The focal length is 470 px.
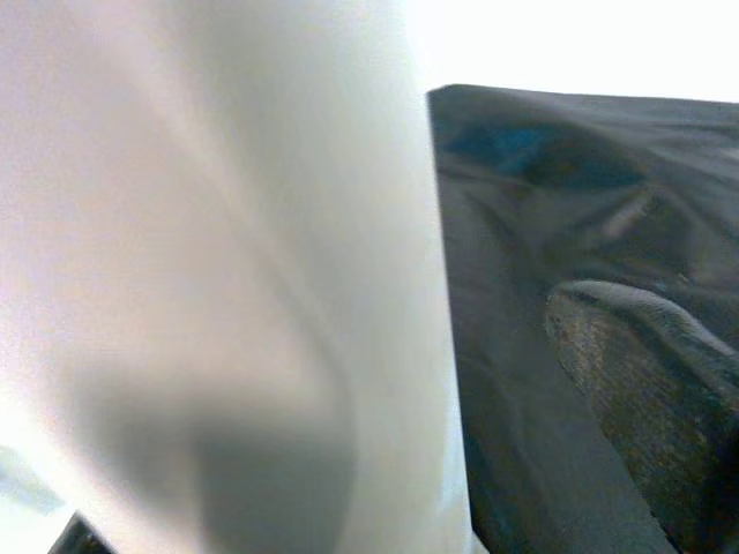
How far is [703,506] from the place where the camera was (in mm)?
63

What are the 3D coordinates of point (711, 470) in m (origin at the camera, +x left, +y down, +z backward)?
(-0.046, 0.027, -0.062)

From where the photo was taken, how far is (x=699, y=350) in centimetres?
6.8

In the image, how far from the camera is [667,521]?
67 mm

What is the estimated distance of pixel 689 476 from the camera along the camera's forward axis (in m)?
0.065

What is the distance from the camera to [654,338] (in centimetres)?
7.1

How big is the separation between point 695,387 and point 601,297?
23mm

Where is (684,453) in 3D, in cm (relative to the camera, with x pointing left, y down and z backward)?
(-4.4, 2.6, -6.6)

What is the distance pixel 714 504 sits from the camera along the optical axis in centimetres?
6.2

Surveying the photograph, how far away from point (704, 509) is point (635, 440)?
0.011 meters

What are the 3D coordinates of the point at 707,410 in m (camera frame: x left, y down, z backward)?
(-0.045, 0.019, -0.063)

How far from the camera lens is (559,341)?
0.093 meters

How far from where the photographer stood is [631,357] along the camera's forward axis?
0.243 feet

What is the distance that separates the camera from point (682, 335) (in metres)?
0.071
